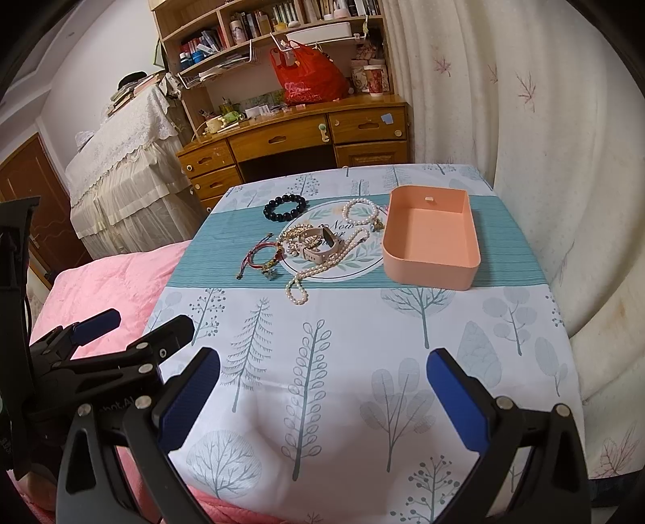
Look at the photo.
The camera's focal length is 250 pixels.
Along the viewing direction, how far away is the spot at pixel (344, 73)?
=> In this image, the depth of the spot at pixel (344, 73) is roughly 1078 millimeters.
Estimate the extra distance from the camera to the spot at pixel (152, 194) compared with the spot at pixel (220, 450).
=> The depth offset of the spot at pixel (152, 194) relative to the spot at pixel (220, 450) is 925 millimeters.
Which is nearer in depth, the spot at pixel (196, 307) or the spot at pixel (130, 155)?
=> In this photo, of the spot at pixel (196, 307) and the spot at pixel (130, 155), the one closer to the camera is the spot at pixel (196, 307).
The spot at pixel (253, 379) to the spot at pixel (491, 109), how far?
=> From the spot at pixel (253, 379) to the spot at pixel (491, 109) it is 702 millimeters.
